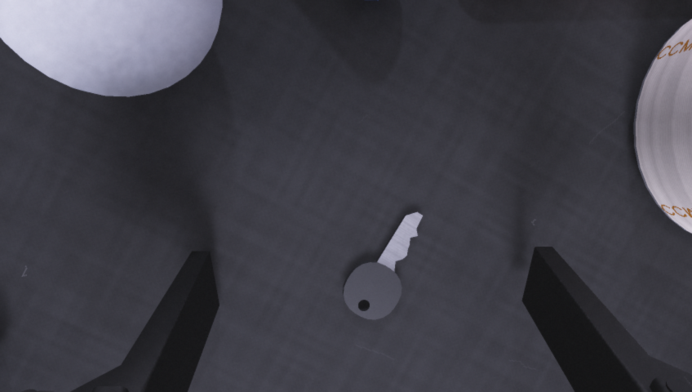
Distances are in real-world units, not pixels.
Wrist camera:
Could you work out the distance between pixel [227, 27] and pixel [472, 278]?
4.6 inches.
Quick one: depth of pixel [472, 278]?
5.8 inches.
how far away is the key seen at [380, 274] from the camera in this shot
5.6 inches.
